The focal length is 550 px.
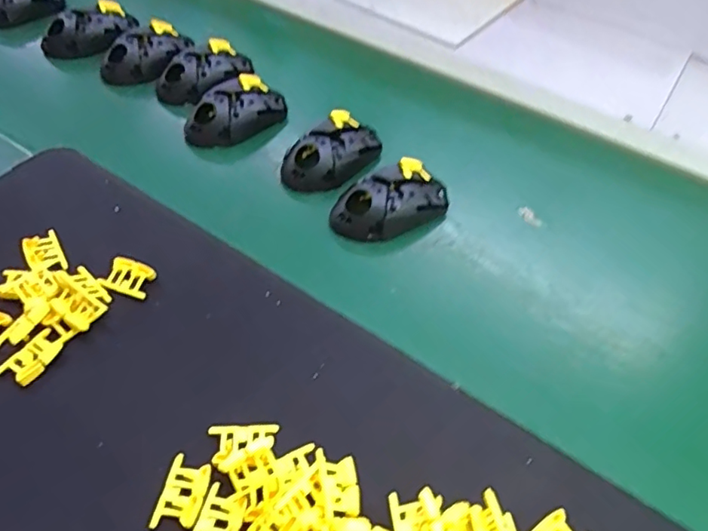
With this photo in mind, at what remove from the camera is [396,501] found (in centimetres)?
32.0

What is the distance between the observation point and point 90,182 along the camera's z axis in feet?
1.659

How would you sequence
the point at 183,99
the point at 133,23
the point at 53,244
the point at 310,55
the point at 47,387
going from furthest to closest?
the point at 310,55, the point at 133,23, the point at 183,99, the point at 53,244, the point at 47,387

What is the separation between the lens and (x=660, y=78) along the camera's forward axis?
2.462ft

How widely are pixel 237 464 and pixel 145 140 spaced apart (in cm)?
45.8

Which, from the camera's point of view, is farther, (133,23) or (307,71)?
(307,71)

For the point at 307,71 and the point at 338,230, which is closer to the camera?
the point at 338,230

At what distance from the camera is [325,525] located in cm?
32.0

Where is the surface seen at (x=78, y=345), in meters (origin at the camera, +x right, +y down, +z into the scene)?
(-0.206, 0.060, 0.409)

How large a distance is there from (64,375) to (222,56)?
0.421 meters

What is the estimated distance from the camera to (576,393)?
0.740 meters

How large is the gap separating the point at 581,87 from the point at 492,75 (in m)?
0.117

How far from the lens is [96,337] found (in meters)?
0.416

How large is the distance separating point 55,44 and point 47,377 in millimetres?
470

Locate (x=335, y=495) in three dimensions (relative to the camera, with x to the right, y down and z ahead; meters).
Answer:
(-0.012, 0.142, 0.339)

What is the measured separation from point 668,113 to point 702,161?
8.6cm

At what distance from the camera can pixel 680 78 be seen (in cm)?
74.9

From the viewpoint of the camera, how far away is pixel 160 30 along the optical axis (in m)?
0.696

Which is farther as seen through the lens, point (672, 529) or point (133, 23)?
point (133, 23)

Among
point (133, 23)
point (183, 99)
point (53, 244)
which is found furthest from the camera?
point (133, 23)

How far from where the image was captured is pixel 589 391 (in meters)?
0.736

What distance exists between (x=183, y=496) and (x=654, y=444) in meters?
0.599

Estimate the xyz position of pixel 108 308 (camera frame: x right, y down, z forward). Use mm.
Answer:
(-192, 33, 427)
